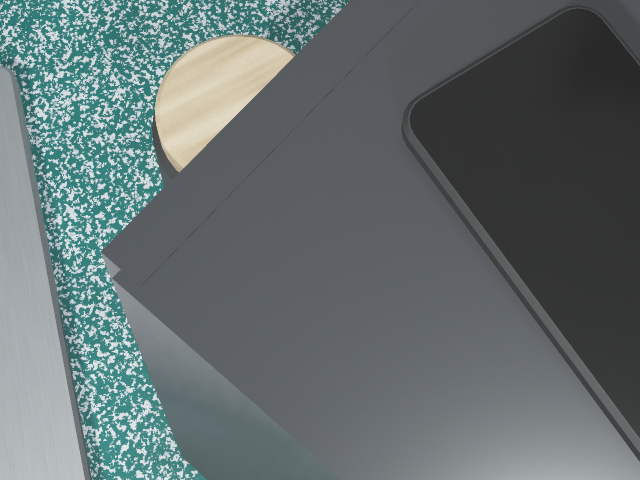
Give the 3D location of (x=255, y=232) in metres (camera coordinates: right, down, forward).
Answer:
(-0.019, -0.002, 0.436)

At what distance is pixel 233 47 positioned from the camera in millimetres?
622

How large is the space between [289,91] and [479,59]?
57 millimetres

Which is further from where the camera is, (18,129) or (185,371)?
(18,129)

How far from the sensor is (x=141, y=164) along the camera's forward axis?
0.717 m

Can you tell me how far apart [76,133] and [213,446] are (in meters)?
0.221

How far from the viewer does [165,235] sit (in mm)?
435

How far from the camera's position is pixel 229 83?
0.616 m

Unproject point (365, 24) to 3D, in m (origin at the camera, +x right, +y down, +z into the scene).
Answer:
(0.014, -0.066, 0.459)

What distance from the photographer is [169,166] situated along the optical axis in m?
0.623

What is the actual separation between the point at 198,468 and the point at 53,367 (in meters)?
0.080

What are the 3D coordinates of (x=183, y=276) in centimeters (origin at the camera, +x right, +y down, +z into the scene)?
(-3.9, 1.0, 43.2)

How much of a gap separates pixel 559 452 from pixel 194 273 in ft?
0.375

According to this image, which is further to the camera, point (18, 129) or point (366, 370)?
point (18, 129)

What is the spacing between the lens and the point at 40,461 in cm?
65.6

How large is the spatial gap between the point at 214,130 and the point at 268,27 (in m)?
0.147

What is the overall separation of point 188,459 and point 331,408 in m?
0.251

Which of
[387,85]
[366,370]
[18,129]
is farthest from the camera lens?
[18,129]

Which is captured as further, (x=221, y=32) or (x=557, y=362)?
(x=221, y=32)

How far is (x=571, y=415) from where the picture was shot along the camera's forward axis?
16.48 inches

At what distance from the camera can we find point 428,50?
0.456 meters

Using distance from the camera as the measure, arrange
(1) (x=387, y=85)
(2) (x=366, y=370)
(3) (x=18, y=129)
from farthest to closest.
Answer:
(3) (x=18, y=129), (1) (x=387, y=85), (2) (x=366, y=370)

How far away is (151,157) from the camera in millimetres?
718
